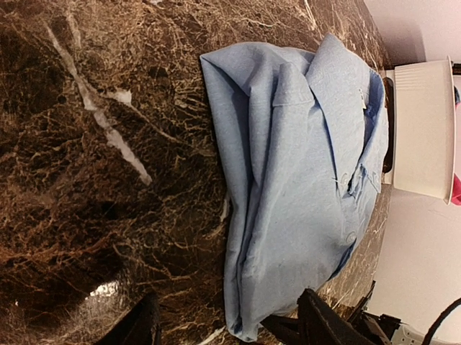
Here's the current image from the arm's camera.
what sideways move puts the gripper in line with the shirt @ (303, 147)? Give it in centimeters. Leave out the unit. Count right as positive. 4.4
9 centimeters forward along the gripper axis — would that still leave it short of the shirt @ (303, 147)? no
